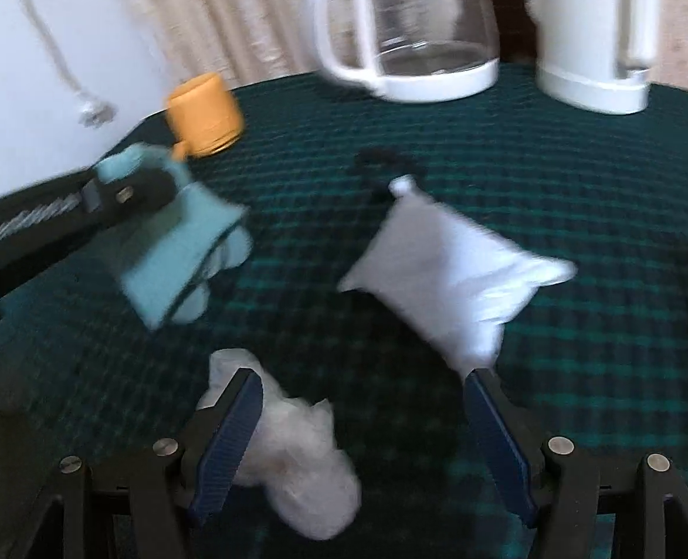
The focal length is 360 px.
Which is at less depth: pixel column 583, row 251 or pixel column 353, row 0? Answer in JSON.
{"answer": "pixel column 583, row 251"}

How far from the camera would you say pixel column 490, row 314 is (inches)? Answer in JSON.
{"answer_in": 5.4}

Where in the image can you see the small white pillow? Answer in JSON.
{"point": [451, 277]}

